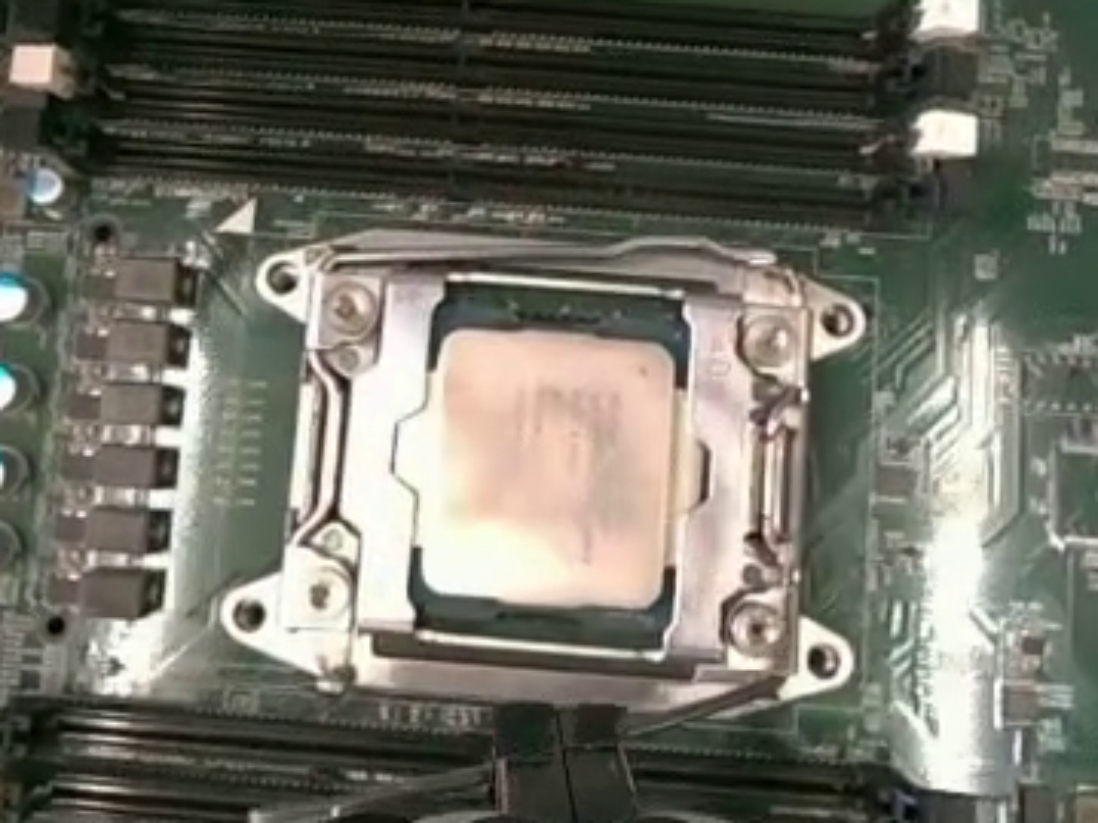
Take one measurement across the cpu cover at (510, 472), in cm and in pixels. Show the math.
True size ~ 8.3 cm
Edge pixels: (295, 466), (806, 481)
Size in pixels = sqrt((806 - 295)**2 + (481 - 466)**2) = 511 px
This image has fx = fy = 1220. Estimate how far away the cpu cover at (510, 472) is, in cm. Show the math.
Depth = focal length * true size / size in pixels = 1220 * 8.3 / 511 = 19.8 cm
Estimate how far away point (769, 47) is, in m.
0.210
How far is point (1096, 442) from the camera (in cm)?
20.2
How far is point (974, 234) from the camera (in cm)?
20.7
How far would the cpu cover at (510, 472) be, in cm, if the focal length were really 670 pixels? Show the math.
Depth = focal length * true size / size in pixels = 670 * 8.3 / 511 = 10.9 cm
